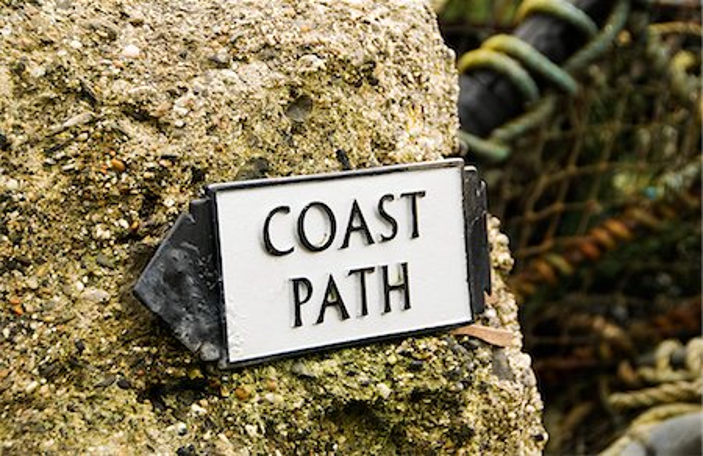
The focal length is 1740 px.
<question>From the camera's point of view, is the metal sign at pixel (322, 263) more than 1 metre away? (yes/no)</question>
<answer>yes</answer>
<question>Can you tell how far the point at (263, 39) is from the camera? In m, please. No need to be exact.</question>
<answer>around 1.5 metres</answer>
<question>In this picture, how far from the camera is the point at (410, 42)? In m, please. No need to be exact.</question>
<answer>around 1.5 metres</answer>
<question>Is the point at (283, 267) less than 3 metres from the camera? (yes/no)</question>
<answer>yes</answer>
<question>What distance separates the point at (431, 47) from the camera? In m, please. No need to be exact.</question>
<answer>around 1.6 metres</answer>
